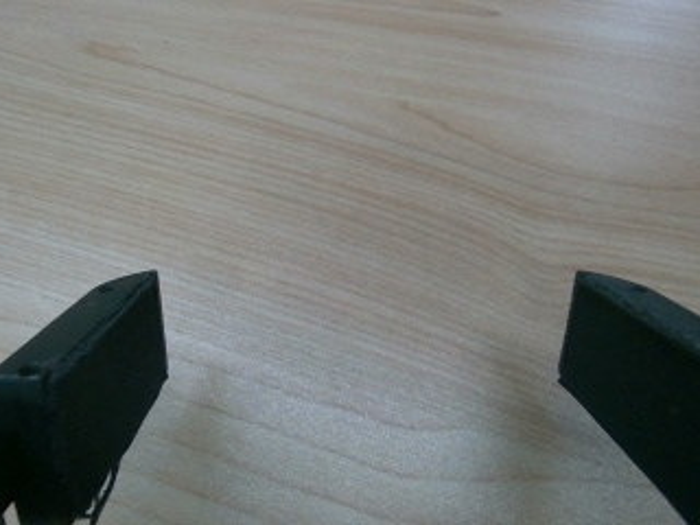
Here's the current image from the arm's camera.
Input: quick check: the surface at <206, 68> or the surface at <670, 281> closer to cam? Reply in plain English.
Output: Closer: the surface at <670, 281>
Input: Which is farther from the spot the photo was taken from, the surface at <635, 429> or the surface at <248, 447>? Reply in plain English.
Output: the surface at <248, 447>
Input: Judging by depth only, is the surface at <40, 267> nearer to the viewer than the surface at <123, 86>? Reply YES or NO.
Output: YES
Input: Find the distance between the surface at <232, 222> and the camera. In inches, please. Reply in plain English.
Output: I'd say 5.2 inches.
